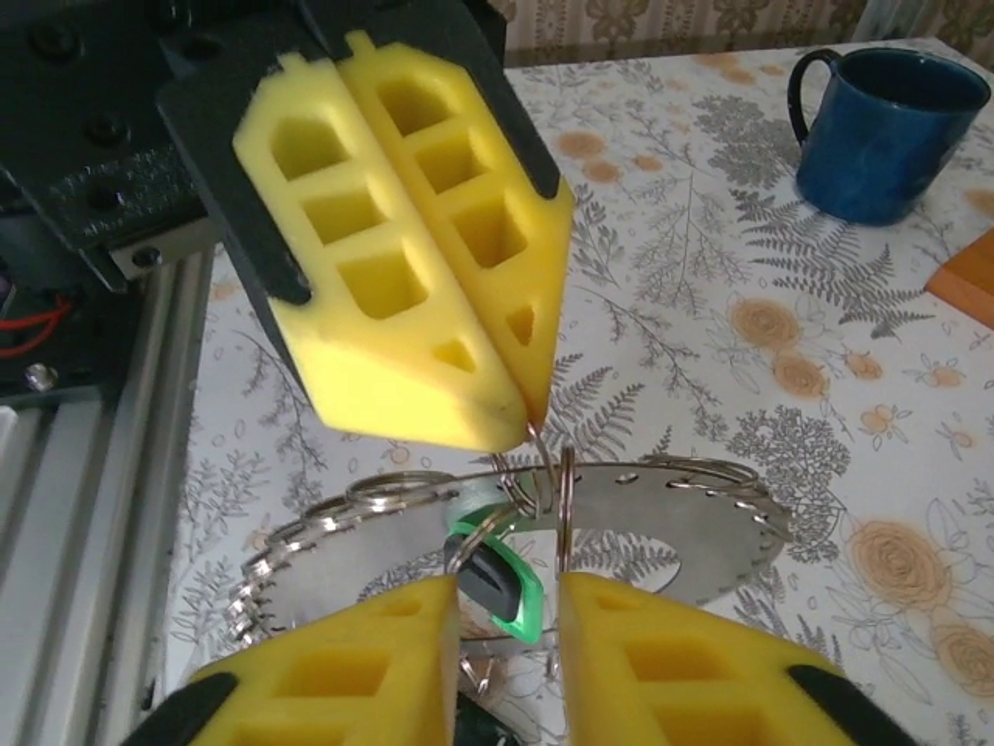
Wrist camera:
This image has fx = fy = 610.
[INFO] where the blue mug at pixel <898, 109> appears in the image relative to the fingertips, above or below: above
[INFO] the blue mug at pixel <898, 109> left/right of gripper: right
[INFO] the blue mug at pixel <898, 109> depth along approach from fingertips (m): 0.312
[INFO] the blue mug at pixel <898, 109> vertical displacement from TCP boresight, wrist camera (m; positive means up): +0.063
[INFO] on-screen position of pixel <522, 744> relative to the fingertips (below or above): below
